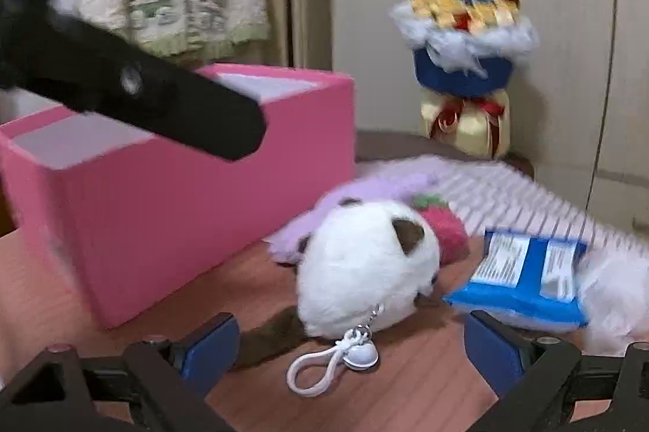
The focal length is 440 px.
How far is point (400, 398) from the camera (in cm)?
21.2
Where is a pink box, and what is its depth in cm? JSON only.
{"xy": [131, 212], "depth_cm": 23.9}
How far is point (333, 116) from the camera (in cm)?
38.6
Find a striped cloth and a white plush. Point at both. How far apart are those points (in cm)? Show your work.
Striped cloth: at (484, 193), depth ≈ 43.4 cm
White plush: at (356, 267), depth ≈ 22.3 cm
Offset in the image plane ≈ 14.3 cm
Depth offset = 43.4 - 22.3 = 21.1 cm
Total distance = √(offset in the image plane² + depth offset²) = √(14.3² + 21.1²) = 25.5 cm
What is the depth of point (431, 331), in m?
0.26
